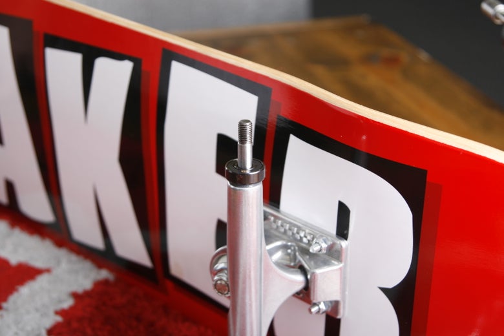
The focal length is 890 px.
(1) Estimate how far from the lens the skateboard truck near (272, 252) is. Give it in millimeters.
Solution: 518 millimeters
